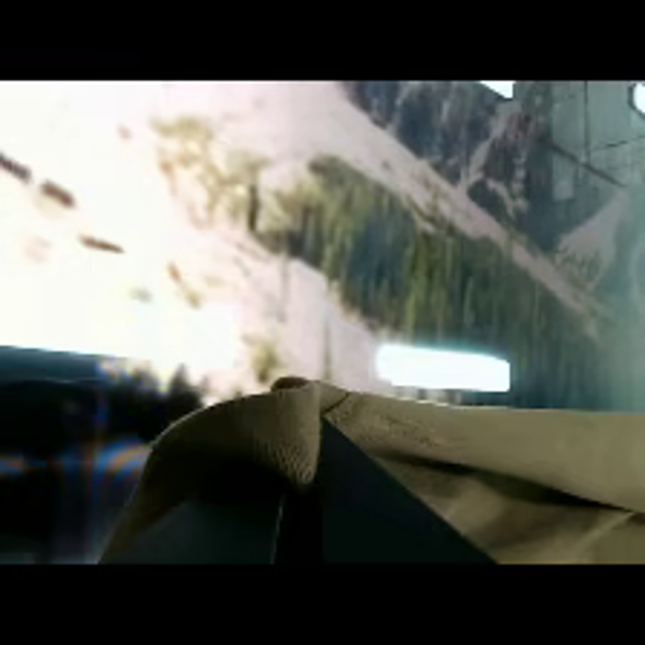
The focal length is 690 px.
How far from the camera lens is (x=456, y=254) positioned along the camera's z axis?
0.351m

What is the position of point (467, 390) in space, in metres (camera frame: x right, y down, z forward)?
(0.084, 0.028, 0.349)

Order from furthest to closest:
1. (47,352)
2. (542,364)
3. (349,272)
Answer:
(542,364) > (349,272) > (47,352)

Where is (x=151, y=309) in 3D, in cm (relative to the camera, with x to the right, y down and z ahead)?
(-4.7, -0.8, 21.9)

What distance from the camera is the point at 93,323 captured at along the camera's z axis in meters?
0.205

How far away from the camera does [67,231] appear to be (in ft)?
0.663

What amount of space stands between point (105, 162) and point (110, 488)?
3.89 inches

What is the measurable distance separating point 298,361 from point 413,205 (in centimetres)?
10.9

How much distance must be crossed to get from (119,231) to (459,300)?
193 millimetres

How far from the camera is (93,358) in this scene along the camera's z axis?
20.5 centimetres

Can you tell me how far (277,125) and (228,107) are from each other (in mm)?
24

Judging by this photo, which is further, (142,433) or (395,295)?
(395,295)

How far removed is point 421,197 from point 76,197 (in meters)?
0.180

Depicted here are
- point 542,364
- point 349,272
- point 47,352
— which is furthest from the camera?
point 542,364

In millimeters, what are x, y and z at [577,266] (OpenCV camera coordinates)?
(180, -44, 451)

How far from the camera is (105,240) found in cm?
21.0

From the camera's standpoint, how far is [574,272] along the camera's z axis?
44.8 cm

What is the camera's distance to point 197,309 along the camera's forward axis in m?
0.232

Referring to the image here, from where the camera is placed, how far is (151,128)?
22.5 centimetres

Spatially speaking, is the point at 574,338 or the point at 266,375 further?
the point at 574,338

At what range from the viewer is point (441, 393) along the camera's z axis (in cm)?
33.2

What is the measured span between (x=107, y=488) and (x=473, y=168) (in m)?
0.258

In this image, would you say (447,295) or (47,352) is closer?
(47,352)
